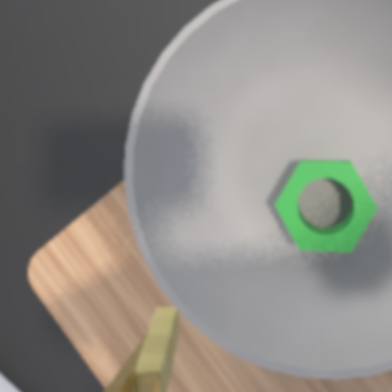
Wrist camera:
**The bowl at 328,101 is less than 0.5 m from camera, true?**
yes

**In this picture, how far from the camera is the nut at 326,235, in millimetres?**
Somewhere near 214 mm.

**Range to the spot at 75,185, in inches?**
Estimated at 10.0 in.

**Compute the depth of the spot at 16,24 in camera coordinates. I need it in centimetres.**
The spot at 16,24 sits about 25.3 cm away.

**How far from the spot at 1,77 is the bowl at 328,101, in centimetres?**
Approximately 14.0 cm.

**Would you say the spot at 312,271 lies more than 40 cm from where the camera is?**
no

